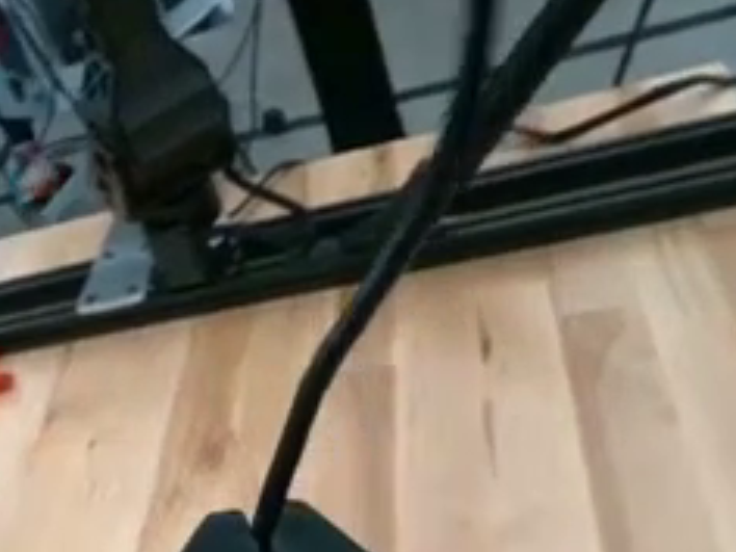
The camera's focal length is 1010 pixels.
Operator: For this image, is point [594, 257] less than 200 cm away from the camera? Yes or no?
Robot: Yes
Operator: For this image, is point [675, 23] less than 150 cm away from the camera? Yes or no?
Robot: No
Operator: For this image, is point [63, 550] less than 40 cm away from the camera? Yes or no?
Robot: No
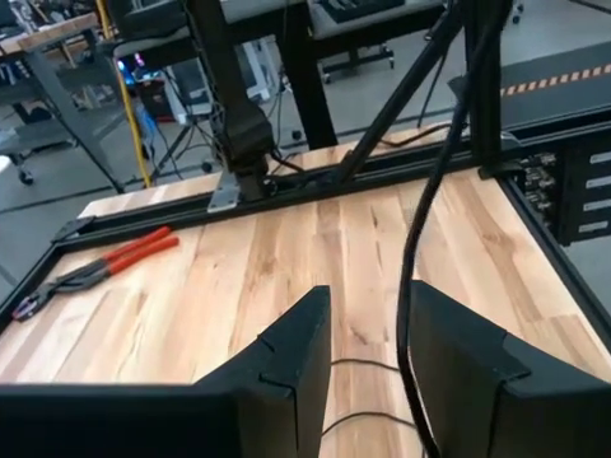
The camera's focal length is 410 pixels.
Operator: For this image, is point [511, 66] less than 120 cm away from the camera? Yes or no?
Robot: No
Operator: For this image, is point [499, 360] less than 3 cm away from the camera? Yes or no?
Robot: No
Operator: For this image, is point [17, 83] less than 200 cm away from the camera? Yes or no?
Robot: No
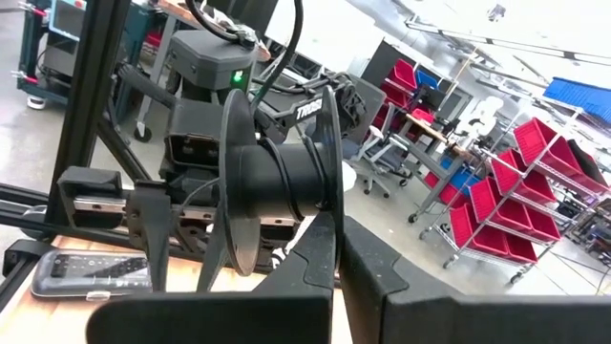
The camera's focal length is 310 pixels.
Operator: For this image, is point [398, 151] less than 160 cm away from the camera? Yes or no?
Robot: No
Operator: For this image, is point [495, 256] less than 170 cm away from the camera? Yes or no?
Robot: No
Operator: For this image, is point [193, 65] less than 50 cm away from the camera? Yes or no?
Robot: Yes
